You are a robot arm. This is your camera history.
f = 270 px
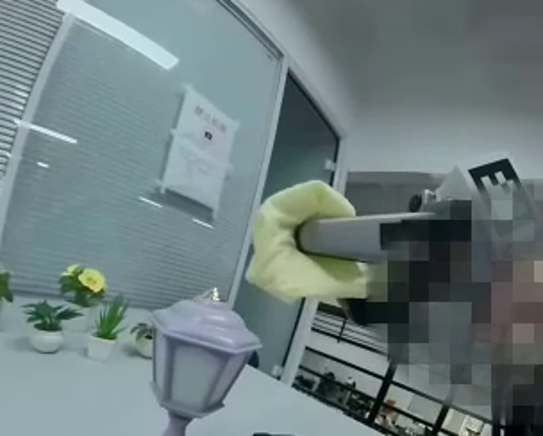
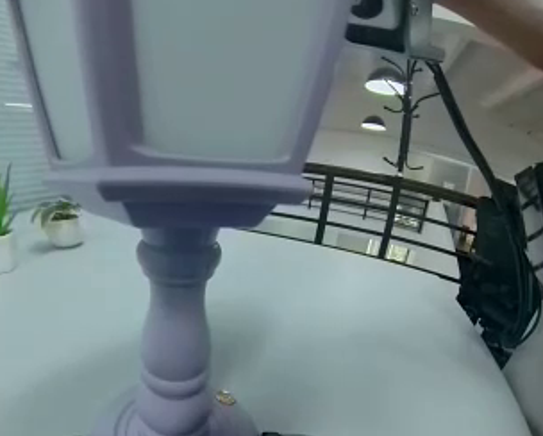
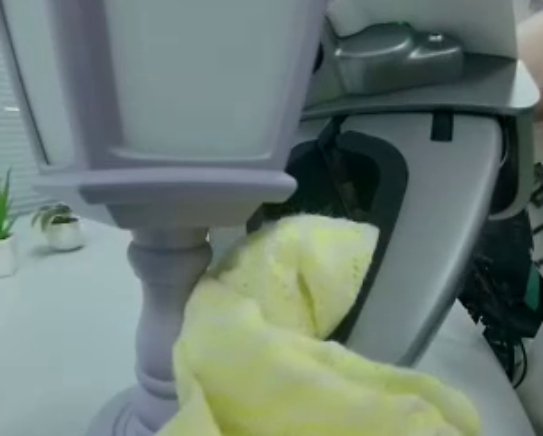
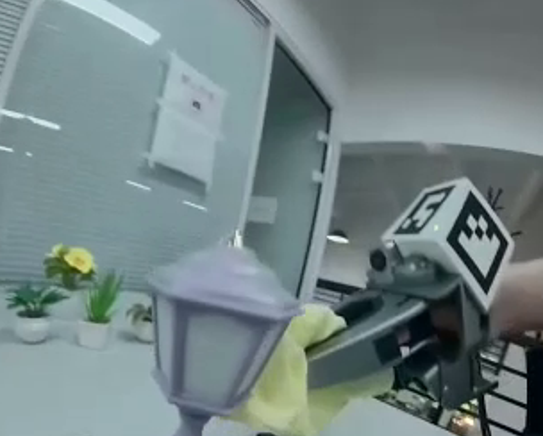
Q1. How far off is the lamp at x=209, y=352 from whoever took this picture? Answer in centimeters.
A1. Roughly 10.1 cm.

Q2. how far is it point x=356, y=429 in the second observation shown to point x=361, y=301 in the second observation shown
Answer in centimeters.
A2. Roughly 18.7 cm.

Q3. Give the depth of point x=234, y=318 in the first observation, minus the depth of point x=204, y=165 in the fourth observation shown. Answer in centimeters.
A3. -107.4 cm.

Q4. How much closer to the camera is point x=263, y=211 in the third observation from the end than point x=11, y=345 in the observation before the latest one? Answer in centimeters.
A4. 6.1 cm.

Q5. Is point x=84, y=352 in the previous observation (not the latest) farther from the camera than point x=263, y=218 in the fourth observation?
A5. No.

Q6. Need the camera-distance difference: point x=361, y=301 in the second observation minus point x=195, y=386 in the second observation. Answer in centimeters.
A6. Roughly 24.0 cm.

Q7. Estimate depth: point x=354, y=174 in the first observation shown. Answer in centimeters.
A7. Roughly 269.5 cm.

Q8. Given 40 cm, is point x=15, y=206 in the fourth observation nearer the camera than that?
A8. No.

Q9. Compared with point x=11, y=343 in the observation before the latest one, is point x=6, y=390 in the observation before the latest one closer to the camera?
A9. Yes.

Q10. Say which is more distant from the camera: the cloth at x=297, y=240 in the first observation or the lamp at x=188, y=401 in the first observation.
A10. The cloth.

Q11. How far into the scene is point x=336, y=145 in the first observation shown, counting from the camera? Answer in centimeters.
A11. Roughly 259.5 cm.

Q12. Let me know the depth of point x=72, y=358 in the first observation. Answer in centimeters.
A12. Roughly 32.9 cm.

